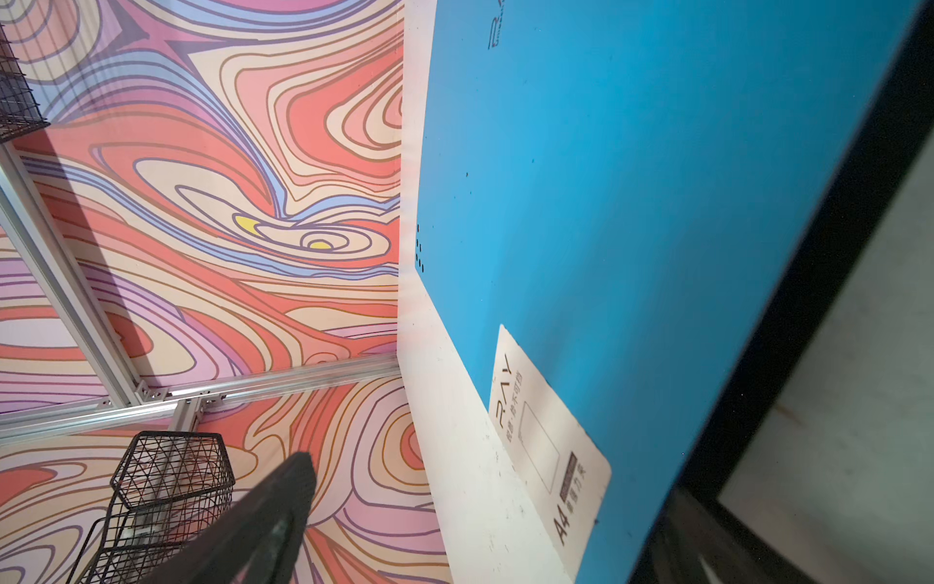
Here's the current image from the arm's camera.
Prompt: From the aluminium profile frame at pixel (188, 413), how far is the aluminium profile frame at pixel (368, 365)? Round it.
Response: About 13 inches

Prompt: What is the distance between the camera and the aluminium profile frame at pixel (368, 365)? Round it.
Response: About 28 inches

